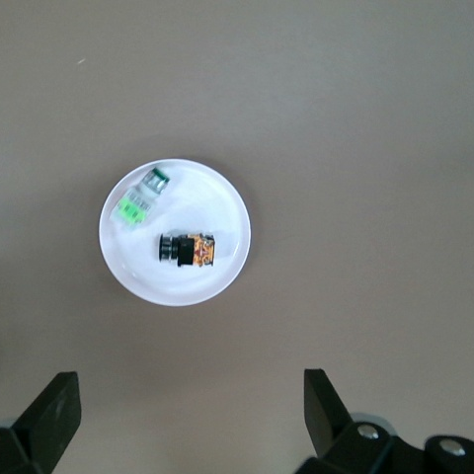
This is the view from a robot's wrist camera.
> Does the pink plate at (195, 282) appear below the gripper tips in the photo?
No
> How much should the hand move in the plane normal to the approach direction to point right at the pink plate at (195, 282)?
1.4 centimetres to the left, then 3.7 centimetres down
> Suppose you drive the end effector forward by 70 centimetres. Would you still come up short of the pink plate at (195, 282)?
No
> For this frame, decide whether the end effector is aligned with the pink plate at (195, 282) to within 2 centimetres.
No
